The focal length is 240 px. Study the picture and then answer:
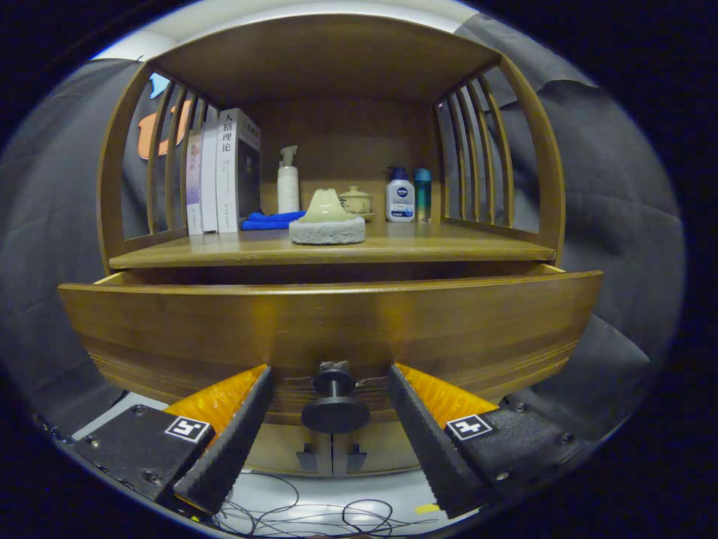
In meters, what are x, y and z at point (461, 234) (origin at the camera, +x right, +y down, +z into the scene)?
(0.145, -0.056, 0.313)

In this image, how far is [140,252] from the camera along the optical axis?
197 millimetres

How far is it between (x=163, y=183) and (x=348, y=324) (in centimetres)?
39.7

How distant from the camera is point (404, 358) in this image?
0.141 meters

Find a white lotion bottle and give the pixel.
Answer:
(400, 196)

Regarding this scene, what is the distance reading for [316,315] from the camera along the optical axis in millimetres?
124

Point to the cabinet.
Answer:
(333, 67)

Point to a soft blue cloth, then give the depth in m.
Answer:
(269, 221), 0.373 m

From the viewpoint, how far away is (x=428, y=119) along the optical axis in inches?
18.41

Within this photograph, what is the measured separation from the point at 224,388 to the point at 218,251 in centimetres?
13.9

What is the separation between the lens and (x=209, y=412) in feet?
0.233

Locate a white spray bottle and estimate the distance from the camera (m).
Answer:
[288, 183], 0.446 m

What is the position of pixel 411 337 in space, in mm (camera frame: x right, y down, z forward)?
(32, 46, 136)

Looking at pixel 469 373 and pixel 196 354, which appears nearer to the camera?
pixel 196 354

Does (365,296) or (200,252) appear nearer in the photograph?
(365,296)

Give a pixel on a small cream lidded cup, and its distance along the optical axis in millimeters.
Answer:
(356,201), 443 millimeters

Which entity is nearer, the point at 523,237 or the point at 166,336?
the point at 166,336

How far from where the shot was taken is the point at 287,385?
0.137m

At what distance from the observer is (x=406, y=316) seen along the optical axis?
0.131m

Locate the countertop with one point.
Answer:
(445, 243)

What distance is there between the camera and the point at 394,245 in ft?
0.689

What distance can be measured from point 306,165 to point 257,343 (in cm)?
48.0

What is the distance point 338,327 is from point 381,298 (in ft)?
0.097
